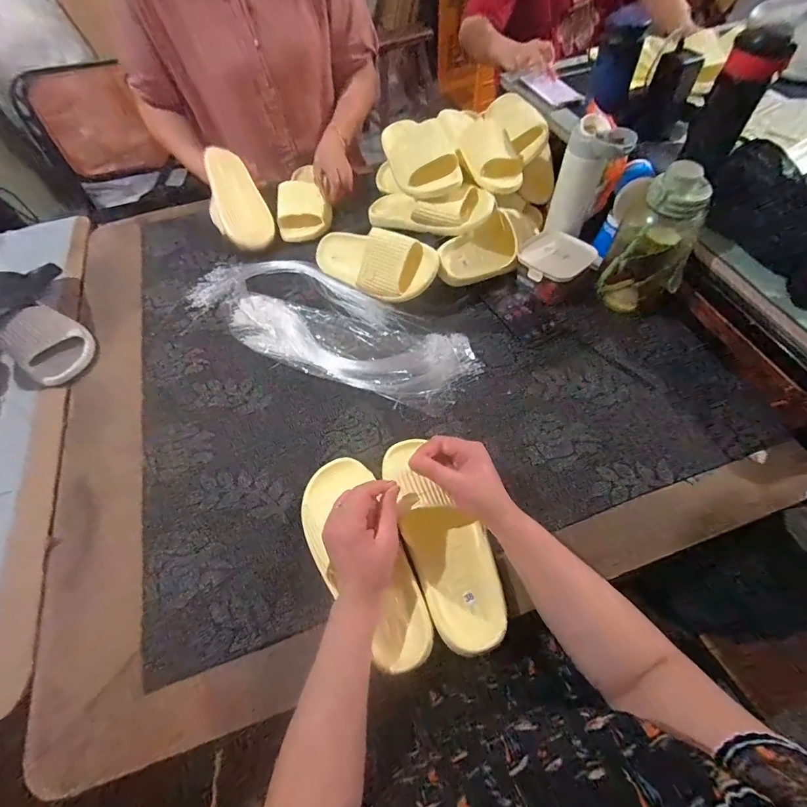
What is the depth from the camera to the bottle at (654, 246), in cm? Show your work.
Opposite edges: (690, 161), (624, 313)
Real span across the view ≈ 25.0 cm
Span in pixels = √((690 − 624)² + (313 − 161)²) = 166 px
Focal length ≈ 410 px
Distance from the camera = focal length × real span / span in pixels = 410 × 25.0 / 166 = 61.7 cm
